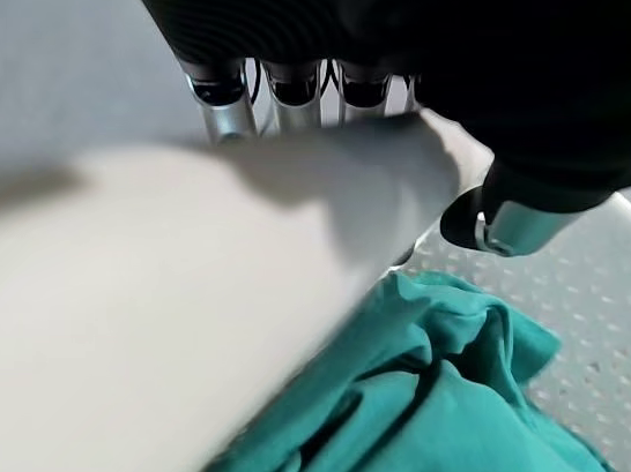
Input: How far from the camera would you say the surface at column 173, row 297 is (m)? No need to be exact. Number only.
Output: 0.06
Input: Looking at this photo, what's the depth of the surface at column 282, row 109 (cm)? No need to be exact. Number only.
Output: 12
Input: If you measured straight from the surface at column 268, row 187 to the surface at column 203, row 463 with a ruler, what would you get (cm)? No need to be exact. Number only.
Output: 5
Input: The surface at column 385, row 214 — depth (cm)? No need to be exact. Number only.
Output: 9
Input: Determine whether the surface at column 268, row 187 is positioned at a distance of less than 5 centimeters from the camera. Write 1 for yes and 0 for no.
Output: 0
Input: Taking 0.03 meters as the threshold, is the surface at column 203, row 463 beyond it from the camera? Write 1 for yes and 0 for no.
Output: 1
